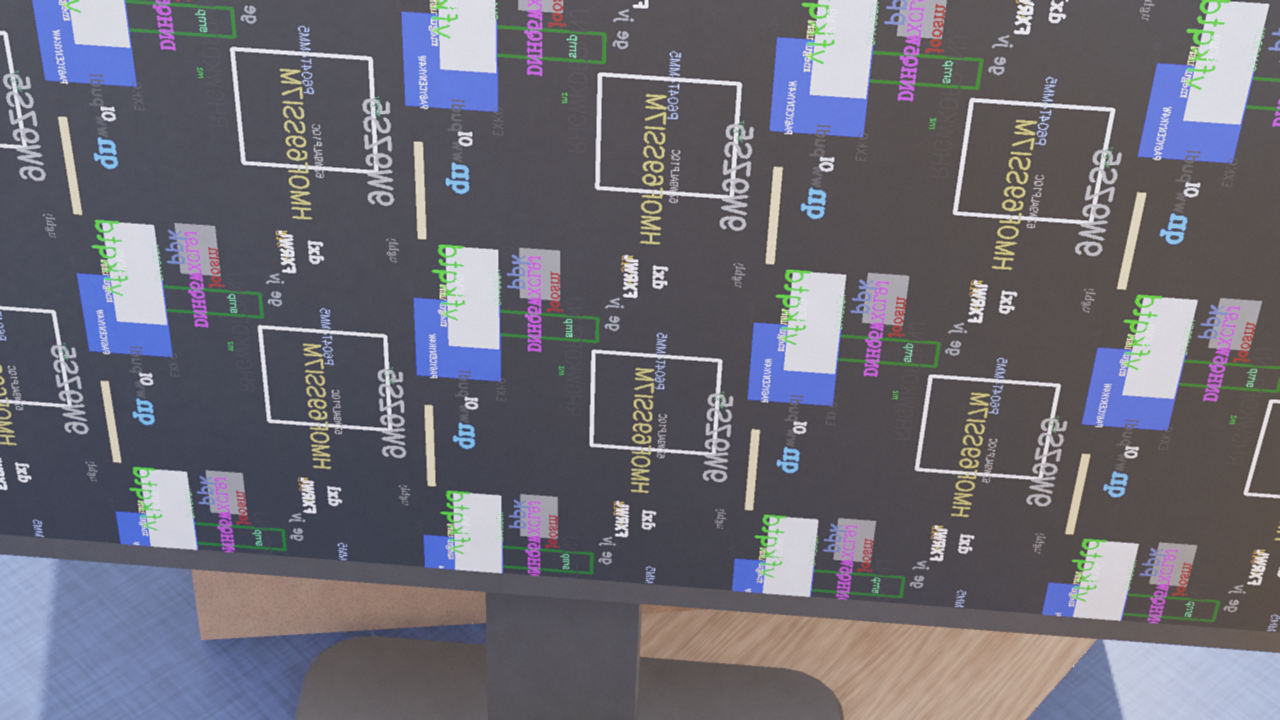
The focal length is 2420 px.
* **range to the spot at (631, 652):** 879 mm
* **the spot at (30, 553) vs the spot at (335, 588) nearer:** The spot at (30, 553)
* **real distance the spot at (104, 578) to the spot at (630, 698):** 266 mm
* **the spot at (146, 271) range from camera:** 761 mm
